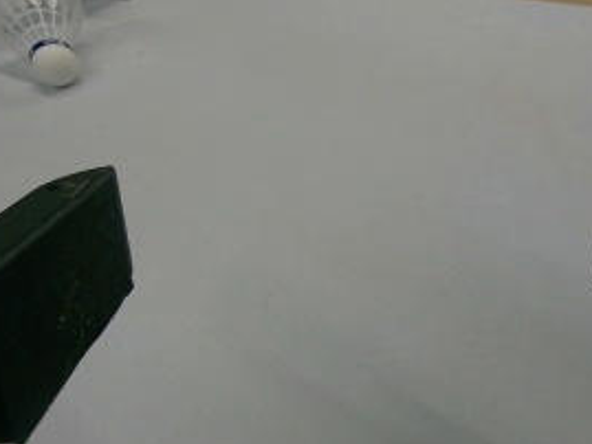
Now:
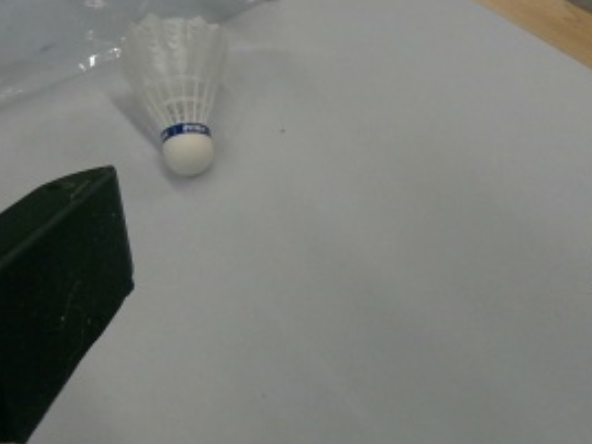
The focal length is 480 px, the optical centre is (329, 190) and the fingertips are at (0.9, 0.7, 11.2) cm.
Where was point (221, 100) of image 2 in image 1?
[84, 48]
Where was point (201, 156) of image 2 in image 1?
[65, 64]
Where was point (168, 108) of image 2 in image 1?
[30, 34]
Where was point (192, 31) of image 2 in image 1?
out of view
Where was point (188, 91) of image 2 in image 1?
[45, 19]
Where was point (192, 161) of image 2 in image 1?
[57, 67]
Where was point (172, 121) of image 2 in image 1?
[36, 41]
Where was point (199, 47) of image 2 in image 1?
out of view
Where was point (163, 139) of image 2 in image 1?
[30, 57]
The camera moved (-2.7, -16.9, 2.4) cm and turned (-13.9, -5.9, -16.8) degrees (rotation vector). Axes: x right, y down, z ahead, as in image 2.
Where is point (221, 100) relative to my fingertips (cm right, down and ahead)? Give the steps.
Match in image 1: (84, 48)
Lens distortion: small
Without the rotation = (84, 48) rotated by (13.9, 5.9, 16.8) degrees = (189, -147)
Parallax in y = -147 − 100 = -247 px
Pixels from centre = -147 − 190 = -337 px
Depth = (focal length × move down − pixels from centre × move ahead) / parallax = (480 × (-16.9) − (-337) × 2.4) / (-247) = (-8112 − (-808.8)) / (-247) = -7303.2 / (-247) = 29.6 cm
Right of the camera = (x − centre x) × depth / focal length = (221 − 329) × 29.6 / 480 = -6.7 cm
Down from the camera = (y − centre y) × depth / focal length = (100 − 190) × 29.6 / 480 = -5.5 cm
Offset = (right, down, depth) − fingertips = (-6.7, -5.5, 29.6) − (0.9, 0.7, 11.2) = (-7.6, -6.2, 18.4) cm
Between the fingers? no
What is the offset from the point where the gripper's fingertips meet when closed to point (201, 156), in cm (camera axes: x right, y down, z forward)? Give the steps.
Match in image 1: (65, 64)
Lens distortion: small
Without the rotation = (65, 64) rotated by (13.9, 5.9, 16.8) degrees = (167, -133)
Parallax in y = -133 − 156 = -289 px
Pixels from centre = -133 − 190 = -323 px
Depth = (focal length × move down − pixels from centre × move ahead) / parallax = (480 × (-16.9) − (-323) × 2.4) / (-289) = (-8112 − (-775.2)) / (-289) = -7336.8 / (-289) = 25.4 cm
Right of the camera = (x − centre x) × depth / focal length = (201 − 329) × 25.4 / 480 = -6.8 cm
Down from the camera = (y − centre y) × depth / focal length = (156 − 190) × 25.4 / 480 = -1.8 cm
Offset = (right, down, depth) − fingertips = (-6.8, -1.8, 25.4) − (0.9, 0.7, 11.2) = (-7.7, -2.5, 14.2) cm
Between the fingers? no
